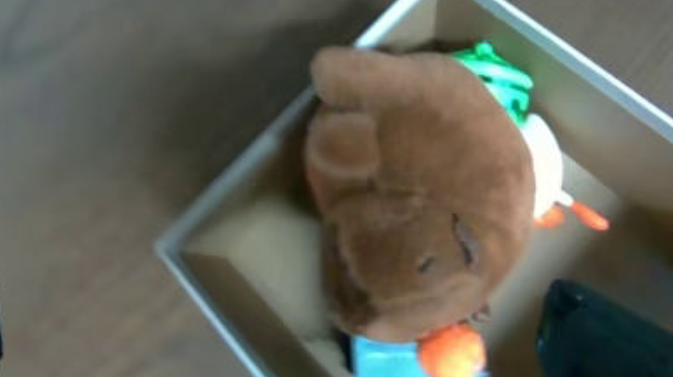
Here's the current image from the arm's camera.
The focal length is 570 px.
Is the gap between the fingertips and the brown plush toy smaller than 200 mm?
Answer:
yes
